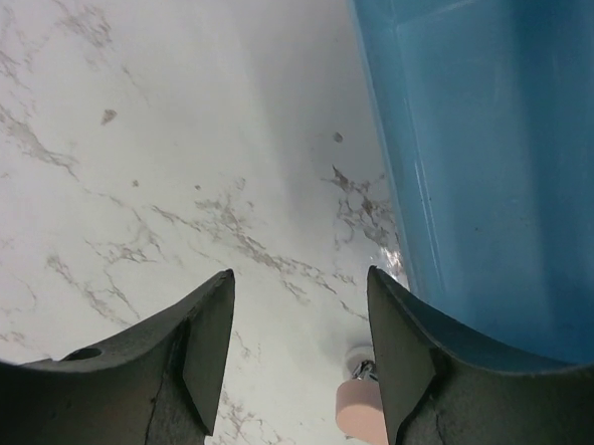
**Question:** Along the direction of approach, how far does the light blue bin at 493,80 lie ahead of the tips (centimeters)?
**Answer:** about 6.0 cm

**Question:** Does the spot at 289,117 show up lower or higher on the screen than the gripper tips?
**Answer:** higher

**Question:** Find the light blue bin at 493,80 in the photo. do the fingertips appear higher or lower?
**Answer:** lower

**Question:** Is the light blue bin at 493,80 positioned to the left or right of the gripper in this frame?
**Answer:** right

